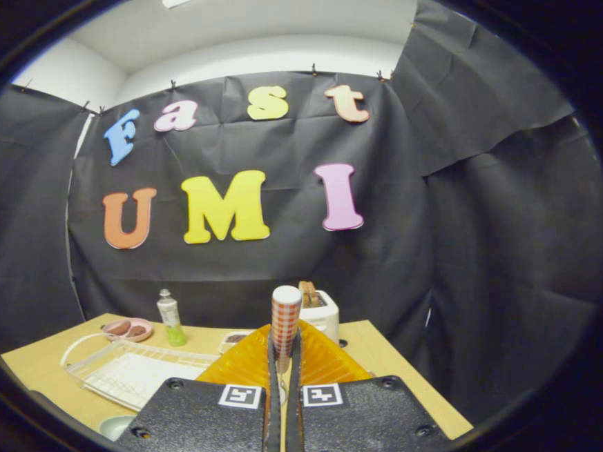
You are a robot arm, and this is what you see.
Q: how far away is the point at (104, 231) from the camera in this shot
Give it in metres.
A: 0.721 m
Q: Next, the distance between the point at (202, 92) and the point at (315, 128). Give it in metres.
A: 0.629 m
Q: What's the depth to the point at (202, 92) (metres)?
A: 0.840 m
Q: depth from camera for the point at (296, 123)
Give it in metres.
A: 0.892 m
Q: Relative to the camera, is the point at (196, 323) farther off than the point at (315, 128)? Return a boolean.
A: False
Q: does the camera sit more than 0.44 m from the point at (416, 336)
Return a boolean.
A: True
Q: In this picture, how far from the camera is the point at (403, 117) (metres)?
A: 0.894 m
Q: Estimate the distance that separates the point at (104, 231) and the point at (296, 123). Give it in metres.
A: 1.050 m
